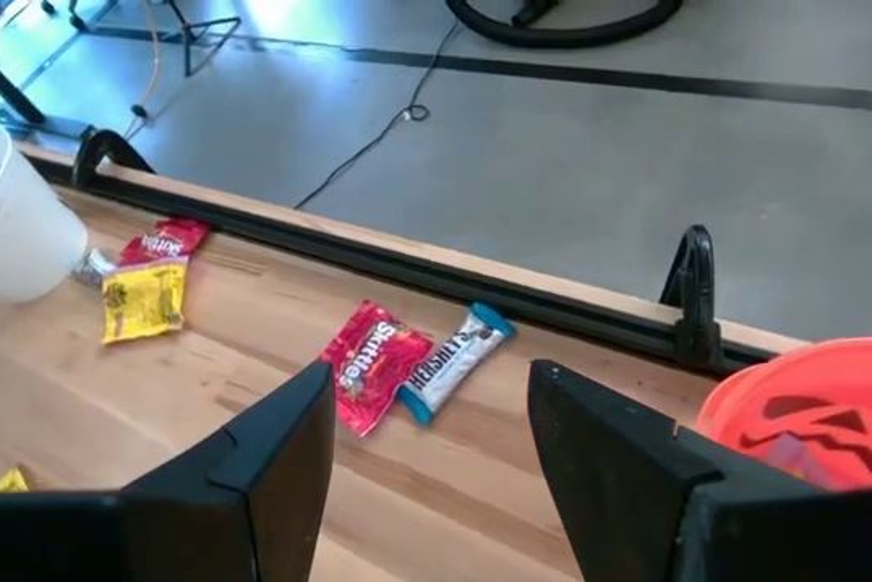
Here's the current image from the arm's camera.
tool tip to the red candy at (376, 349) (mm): 275
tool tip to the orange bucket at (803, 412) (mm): 240
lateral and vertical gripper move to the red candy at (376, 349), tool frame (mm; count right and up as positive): [-20, -117]
